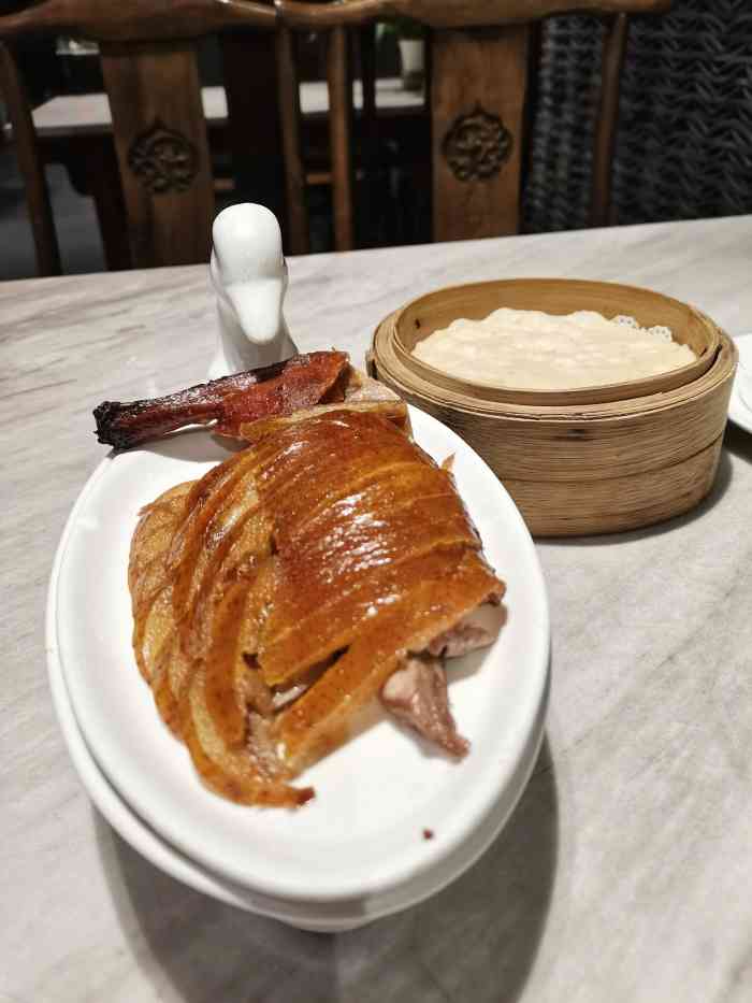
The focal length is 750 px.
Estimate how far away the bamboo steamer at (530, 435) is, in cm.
43.0
